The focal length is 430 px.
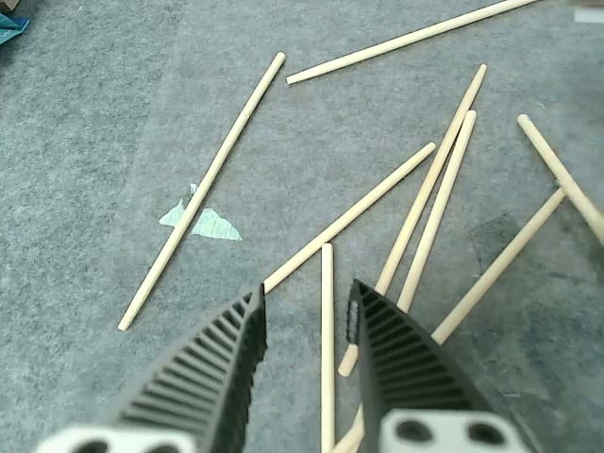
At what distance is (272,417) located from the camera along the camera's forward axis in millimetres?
190

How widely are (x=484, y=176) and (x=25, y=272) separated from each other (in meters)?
0.259

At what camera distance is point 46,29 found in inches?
13.29

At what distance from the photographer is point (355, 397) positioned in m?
0.189

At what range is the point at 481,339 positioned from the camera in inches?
7.51

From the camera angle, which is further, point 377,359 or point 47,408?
point 47,408

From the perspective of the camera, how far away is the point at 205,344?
101 mm

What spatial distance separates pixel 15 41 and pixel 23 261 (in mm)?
202

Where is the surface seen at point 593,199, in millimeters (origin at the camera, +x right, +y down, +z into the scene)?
(143, -13, 209)

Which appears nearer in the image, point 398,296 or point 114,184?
point 398,296

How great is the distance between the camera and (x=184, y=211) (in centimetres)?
24.3

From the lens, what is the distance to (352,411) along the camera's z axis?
0.612 feet

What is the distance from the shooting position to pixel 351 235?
0.727ft

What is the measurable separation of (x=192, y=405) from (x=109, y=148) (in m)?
0.231

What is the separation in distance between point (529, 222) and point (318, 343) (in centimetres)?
11.9

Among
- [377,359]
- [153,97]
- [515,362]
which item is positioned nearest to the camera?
[377,359]

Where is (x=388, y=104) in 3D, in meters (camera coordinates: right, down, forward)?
(0.052, -0.072, 0.253)

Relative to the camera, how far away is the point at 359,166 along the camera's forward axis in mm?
238

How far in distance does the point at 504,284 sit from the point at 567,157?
79 mm

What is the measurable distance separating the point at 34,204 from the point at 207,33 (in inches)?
6.40

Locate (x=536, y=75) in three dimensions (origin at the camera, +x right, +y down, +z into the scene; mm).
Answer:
(135, -86, 244)

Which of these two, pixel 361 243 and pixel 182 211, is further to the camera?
pixel 182 211

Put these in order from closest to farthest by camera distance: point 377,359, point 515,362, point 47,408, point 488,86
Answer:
point 377,359
point 515,362
point 47,408
point 488,86
